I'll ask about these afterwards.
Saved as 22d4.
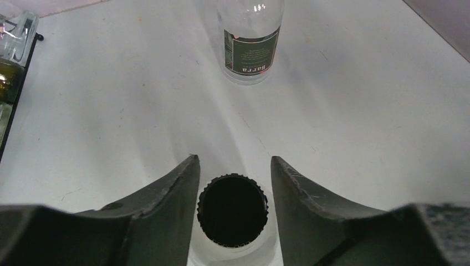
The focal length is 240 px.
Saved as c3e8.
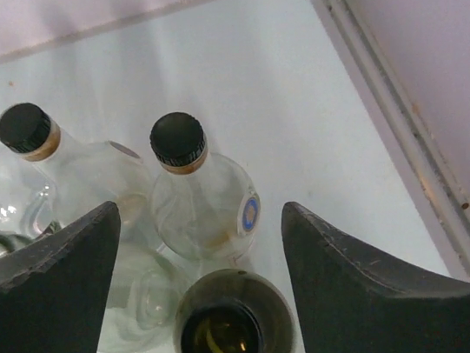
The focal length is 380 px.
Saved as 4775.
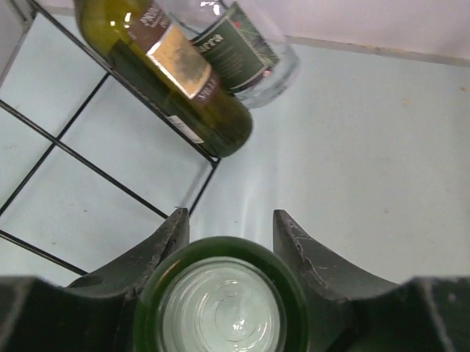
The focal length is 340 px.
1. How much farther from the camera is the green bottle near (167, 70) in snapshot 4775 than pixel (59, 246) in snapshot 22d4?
276 mm
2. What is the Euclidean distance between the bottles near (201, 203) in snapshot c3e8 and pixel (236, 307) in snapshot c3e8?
122 mm
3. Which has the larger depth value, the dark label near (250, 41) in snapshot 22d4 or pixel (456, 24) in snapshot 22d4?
pixel (456, 24) in snapshot 22d4
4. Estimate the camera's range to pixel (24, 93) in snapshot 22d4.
411 mm
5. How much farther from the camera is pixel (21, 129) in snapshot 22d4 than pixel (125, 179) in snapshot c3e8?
77 mm
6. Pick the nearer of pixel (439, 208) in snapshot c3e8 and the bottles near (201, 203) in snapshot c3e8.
the bottles near (201, 203) in snapshot c3e8
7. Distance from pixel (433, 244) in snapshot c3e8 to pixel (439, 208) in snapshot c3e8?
60 mm
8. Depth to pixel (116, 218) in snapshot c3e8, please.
141 mm
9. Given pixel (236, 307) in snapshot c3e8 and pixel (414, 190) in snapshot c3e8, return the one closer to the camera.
pixel (236, 307) in snapshot c3e8
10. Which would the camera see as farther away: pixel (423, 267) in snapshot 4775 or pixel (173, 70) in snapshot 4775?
pixel (423, 267) in snapshot 4775
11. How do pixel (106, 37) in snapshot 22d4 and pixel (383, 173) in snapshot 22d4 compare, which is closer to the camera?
pixel (383, 173) in snapshot 22d4
